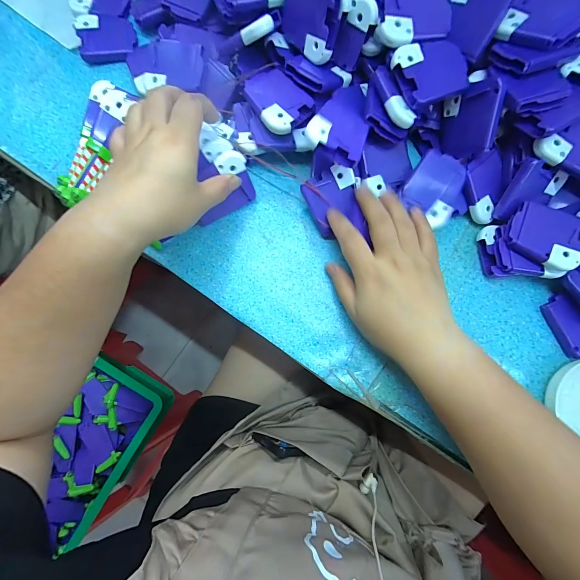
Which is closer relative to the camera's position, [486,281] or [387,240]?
[387,240]

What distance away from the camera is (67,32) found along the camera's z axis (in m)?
0.323

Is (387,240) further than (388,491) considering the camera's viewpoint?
No

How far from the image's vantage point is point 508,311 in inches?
11.41

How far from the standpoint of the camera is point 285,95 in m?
0.271

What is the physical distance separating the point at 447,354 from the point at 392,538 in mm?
238

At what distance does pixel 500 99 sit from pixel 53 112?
1.446 ft

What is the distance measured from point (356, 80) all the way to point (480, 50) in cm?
10.9

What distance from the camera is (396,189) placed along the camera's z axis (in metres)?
0.294

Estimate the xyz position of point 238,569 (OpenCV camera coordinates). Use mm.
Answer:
(-33, 179, 184)

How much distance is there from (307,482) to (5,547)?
0.261 meters

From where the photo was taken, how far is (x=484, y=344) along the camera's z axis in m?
0.283

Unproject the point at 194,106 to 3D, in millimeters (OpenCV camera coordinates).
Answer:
(-73, -140, 220)

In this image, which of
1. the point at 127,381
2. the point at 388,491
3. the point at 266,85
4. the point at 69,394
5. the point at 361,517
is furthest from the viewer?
the point at 127,381

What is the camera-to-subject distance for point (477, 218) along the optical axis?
0.947 feet

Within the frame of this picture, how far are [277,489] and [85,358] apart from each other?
0.248 metres

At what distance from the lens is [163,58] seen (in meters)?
0.286

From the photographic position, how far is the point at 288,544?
0.212 metres

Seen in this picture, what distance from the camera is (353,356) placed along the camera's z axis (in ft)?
0.922

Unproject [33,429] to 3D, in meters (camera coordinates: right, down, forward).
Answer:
(-0.200, 0.109, 0.225)

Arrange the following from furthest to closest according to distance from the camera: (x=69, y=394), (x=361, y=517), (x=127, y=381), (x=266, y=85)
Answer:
(x=127, y=381), (x=361, y=517), (x=266, y=85), (x=69, y=394)

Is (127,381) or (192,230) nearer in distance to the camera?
(192,230)

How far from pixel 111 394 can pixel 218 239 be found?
380mm
